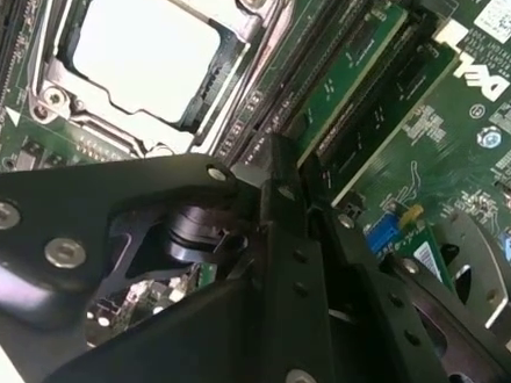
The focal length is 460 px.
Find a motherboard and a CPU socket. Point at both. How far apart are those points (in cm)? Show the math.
Motherboard: at (436, 52), depth ≈ 13.4 cm
CPU socket: at (163, 27), depth ≈ 15.2 cm
Offset across the image ≈ 8.4 cm
Depth offset = 15.2 - 13.4 = 1.8 cm
Straight-line distance = sqrt(offset across the image^2 + depth offset^2) = sqrt(8.4^2 + 1.8^2) = 8.6 cm
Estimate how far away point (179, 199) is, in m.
0.105
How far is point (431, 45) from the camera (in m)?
0.138
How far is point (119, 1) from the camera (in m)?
0.149
